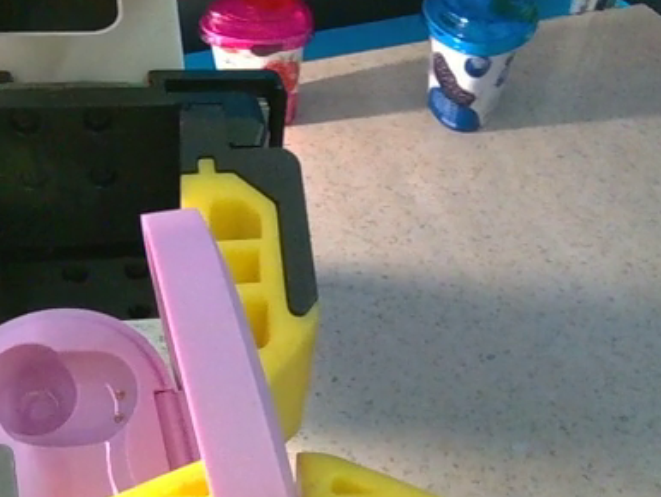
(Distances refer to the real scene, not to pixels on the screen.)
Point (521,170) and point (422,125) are 10cm apart.
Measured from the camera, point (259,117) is 16cm away.
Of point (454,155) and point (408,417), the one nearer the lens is point (408,417).
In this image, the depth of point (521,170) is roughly 59cm.
